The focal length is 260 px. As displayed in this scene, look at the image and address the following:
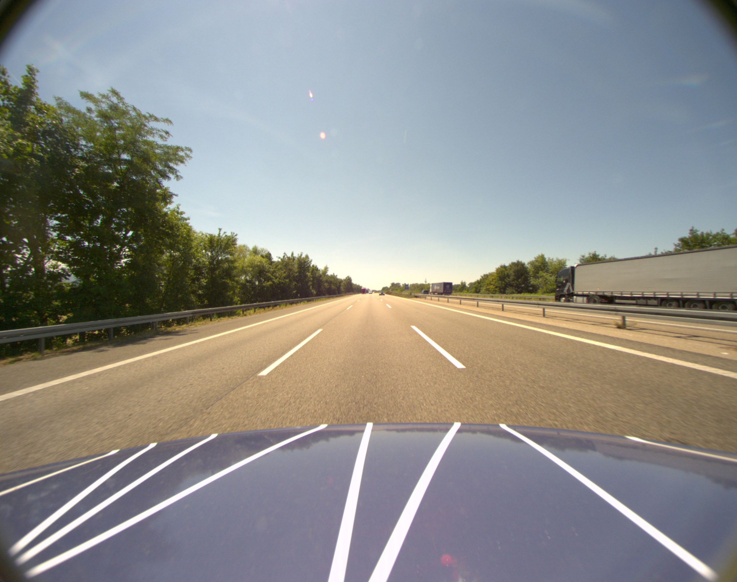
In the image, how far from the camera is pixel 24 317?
31.3 feet

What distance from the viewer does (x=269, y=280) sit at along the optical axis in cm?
3621

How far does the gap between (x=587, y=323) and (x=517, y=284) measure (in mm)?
50336

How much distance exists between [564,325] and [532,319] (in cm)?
207

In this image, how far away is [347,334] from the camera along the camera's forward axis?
9.92 m

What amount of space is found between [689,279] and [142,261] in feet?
114

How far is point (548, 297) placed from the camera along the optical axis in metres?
41.3

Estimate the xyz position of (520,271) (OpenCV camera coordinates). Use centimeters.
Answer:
(3231, -471, 5549)

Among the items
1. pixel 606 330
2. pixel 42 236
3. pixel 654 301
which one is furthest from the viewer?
pixel 654 301

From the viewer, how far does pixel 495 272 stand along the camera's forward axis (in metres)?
67.0

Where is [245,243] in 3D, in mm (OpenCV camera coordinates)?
(-19698, -7956, 40963)

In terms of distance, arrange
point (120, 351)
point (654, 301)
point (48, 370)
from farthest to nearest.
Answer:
point (654, 301), point (120, 351), point (48, 370)

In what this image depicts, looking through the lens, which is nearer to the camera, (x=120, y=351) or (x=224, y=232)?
(x=120, y=351)

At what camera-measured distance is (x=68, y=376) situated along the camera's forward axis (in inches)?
222

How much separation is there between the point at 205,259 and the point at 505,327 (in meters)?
22.4

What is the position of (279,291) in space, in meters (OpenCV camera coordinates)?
(-12.93, -0.29, 36.94)

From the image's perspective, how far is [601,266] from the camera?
883 inches

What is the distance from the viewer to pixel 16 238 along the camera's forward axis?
920 centimetres

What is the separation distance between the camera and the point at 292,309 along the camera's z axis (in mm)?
25862

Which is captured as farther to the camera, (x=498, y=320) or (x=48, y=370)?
(x=498, y=320)

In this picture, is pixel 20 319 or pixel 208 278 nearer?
pixel 20 319

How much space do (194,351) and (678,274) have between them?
27131mm

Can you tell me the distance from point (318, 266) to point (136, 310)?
58045mm
